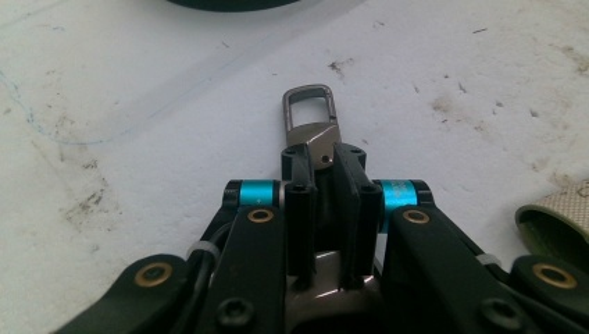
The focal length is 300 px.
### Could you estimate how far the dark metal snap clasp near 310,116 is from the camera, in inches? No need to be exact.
5 inches

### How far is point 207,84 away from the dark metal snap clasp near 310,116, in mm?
52 millimeters

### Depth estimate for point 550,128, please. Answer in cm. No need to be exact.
13 centimeters

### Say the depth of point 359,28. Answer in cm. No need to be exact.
16 centimeters

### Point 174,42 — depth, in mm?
158 millimeters

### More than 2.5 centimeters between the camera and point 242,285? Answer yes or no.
yes

